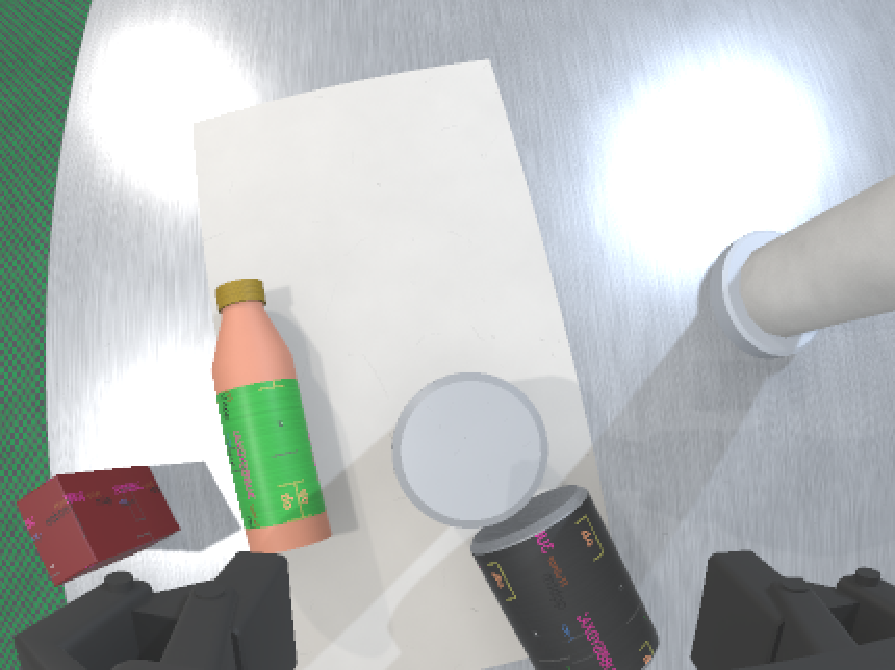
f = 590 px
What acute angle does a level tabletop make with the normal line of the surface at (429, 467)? Roughly 90 degrees.
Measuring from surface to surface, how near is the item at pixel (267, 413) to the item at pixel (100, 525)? Roughly 5.5 centimeters.
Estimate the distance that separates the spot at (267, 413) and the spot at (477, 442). Roughly 13.2 centimeters.
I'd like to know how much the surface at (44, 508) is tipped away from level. Roughly 0 degrees.
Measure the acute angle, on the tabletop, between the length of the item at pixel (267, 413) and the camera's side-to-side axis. Roughly 77 degrees.
